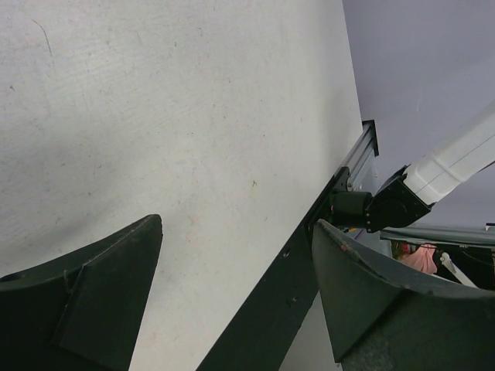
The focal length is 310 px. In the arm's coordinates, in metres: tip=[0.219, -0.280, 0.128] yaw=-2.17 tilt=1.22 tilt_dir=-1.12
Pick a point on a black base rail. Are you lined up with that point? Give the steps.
Black base rail: pixel (271, 309)
Spot straight below the gripper: (114, 217)
Error right in the picture ≈ 0.215 m
Error up in the picture ≈ -0.118 m
Picture right, in the arm's axes = (cos(yaw), sin(yaw)) = (cos(-2.17), sin(-2.17)) = (-0.564, -0.826)
Picture up, in the arm's axes = (-sin(yaw), cos(yaw)) = (0.826, -0.564)
Move = error right × picture right + error up × picture up = 0.215 × (-0.564, -0.826) + (-0.118) × (0.826, -0.564) = (-0.219, -0.111) m
Goal = tip + move = (0.219, -0.280) + (-0.219, -0.111) = (0.000, -0.391) m
Length of the move = √((-0.219)² + (-0.111)²) = 0.246 m
Lined up (within 0.02 m)? 0.246 ≥ 0.02, so no
